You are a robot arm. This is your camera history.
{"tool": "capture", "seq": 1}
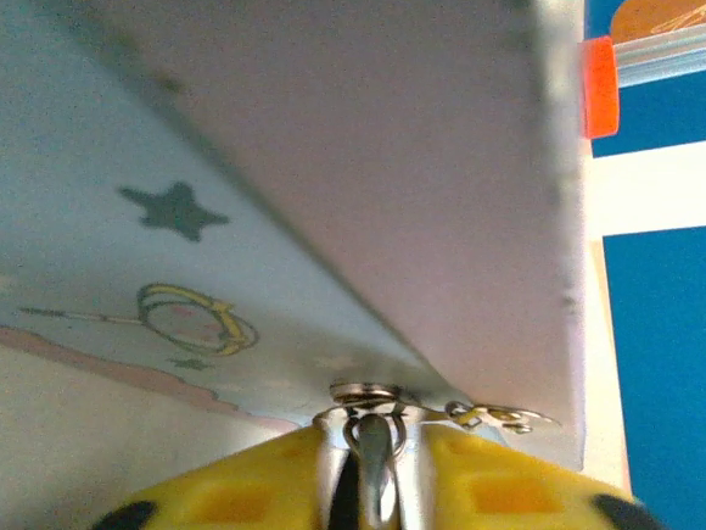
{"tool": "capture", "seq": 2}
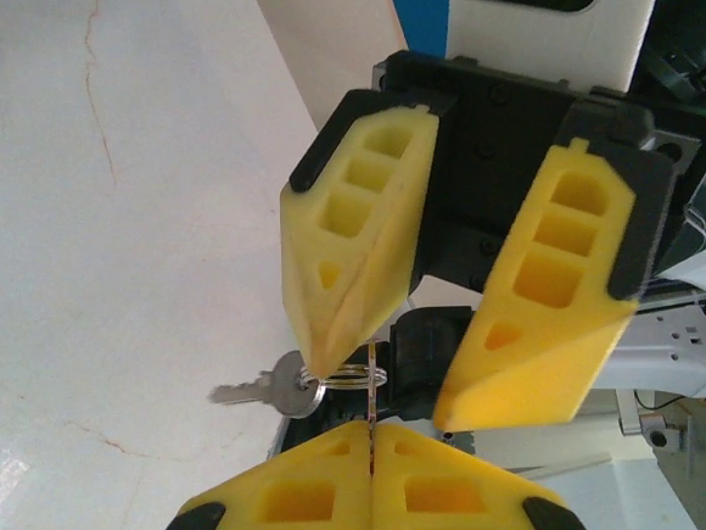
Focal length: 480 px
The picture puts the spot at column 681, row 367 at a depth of 344 mm.
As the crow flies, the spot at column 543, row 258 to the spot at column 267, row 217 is 361 mm.
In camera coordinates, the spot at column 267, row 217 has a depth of 430 mm.
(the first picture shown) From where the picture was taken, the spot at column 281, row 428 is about 121 mm away.
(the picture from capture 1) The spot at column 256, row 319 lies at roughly 62 mm from the camera.
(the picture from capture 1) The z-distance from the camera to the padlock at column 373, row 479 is 68 mm.
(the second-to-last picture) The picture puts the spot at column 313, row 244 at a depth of 48 mm.
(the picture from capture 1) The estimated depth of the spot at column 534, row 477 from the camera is 69 mm.
